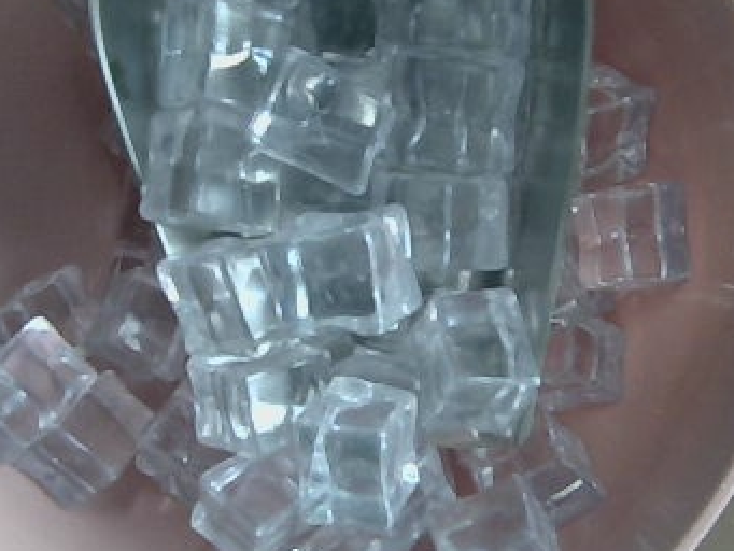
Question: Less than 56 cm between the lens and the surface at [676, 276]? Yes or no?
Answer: Yes.

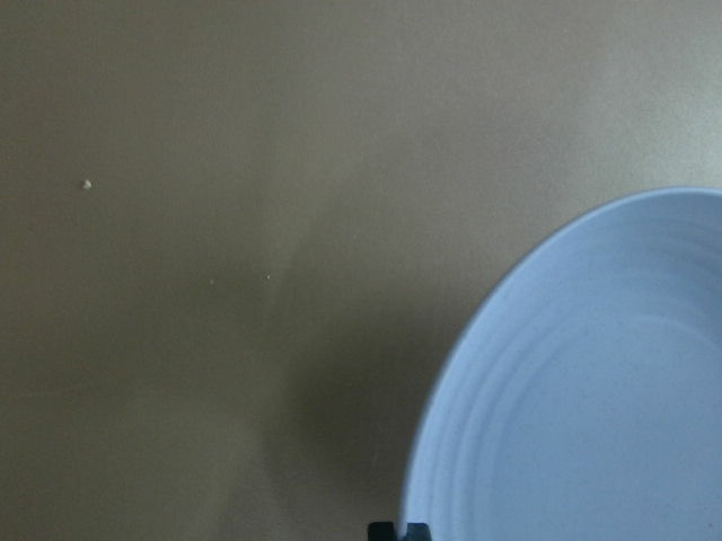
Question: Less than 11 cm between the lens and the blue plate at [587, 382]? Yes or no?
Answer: No.

